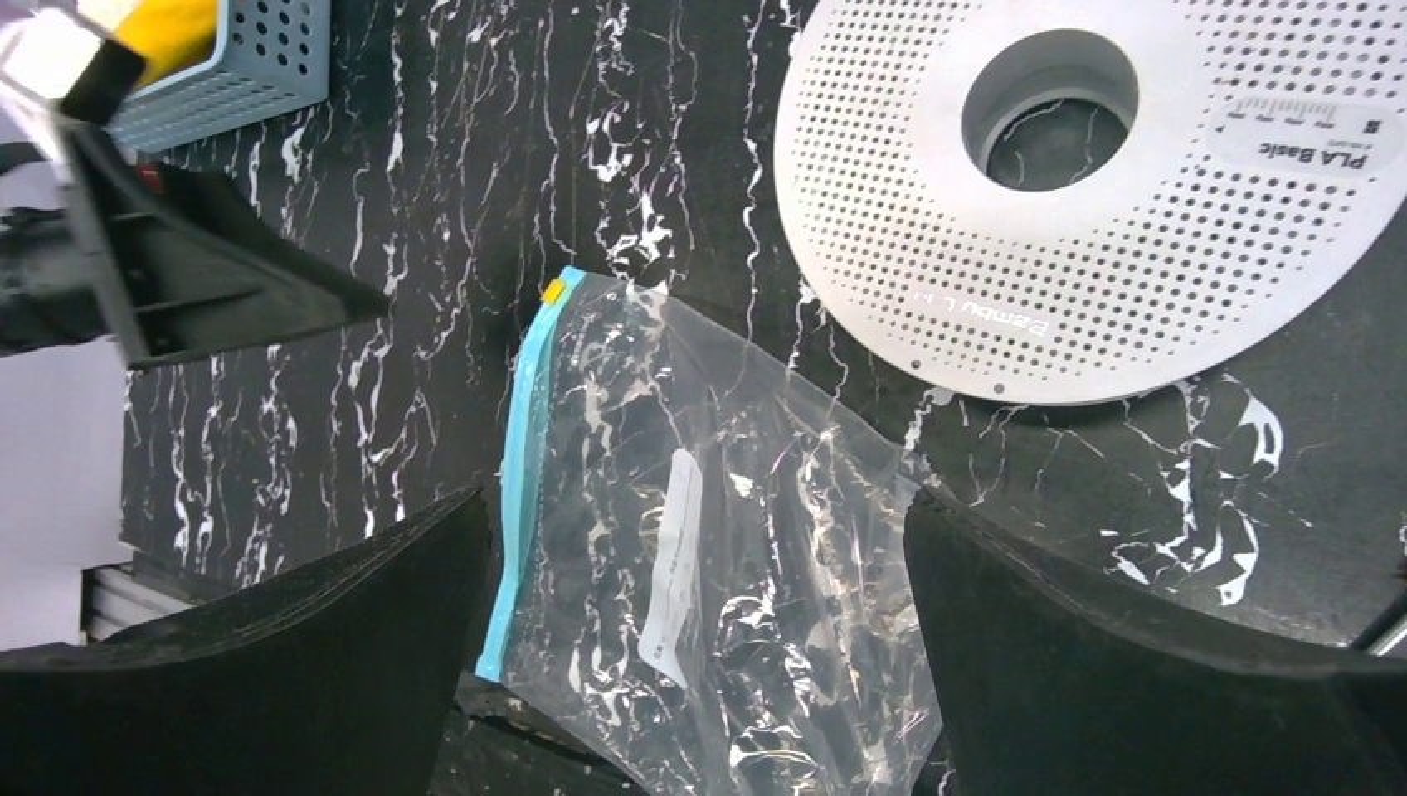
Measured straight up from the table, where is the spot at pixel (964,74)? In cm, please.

about 7 cm

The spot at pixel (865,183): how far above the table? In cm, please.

about 7 cm

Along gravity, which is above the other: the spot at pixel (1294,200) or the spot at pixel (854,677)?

the spot at pixel (1294,200)

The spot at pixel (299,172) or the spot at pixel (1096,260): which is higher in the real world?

the spot at pixel (1096,260)

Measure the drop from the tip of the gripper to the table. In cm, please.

about 20 cm

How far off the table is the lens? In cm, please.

about 33 cm

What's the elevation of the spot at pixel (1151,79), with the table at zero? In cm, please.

about 7 cm

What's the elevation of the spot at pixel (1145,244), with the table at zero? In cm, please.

about 7 cm

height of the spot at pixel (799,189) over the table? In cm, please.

about 7 cm

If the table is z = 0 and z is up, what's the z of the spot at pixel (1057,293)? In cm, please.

about 7 cm

